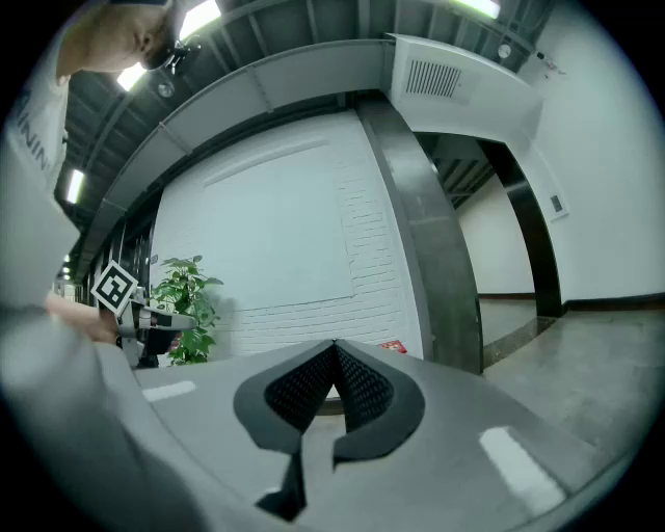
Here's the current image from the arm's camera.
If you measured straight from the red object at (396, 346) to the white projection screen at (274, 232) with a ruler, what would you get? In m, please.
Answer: 1.360
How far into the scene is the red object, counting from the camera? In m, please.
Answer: 0.977
